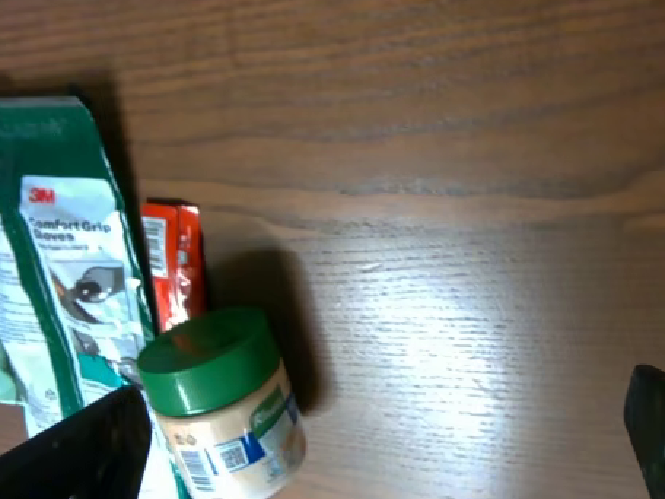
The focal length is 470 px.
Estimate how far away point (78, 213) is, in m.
0.257
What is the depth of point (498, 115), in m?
0.196
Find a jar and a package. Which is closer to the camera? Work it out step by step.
Jar: pixel (212, 369), depth ~ 21.3 cm
Package: pixel (169, 219), depth ~ 25.5 cm
Depths: 21.3 < 25.5
Answer: jar
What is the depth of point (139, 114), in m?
0.241
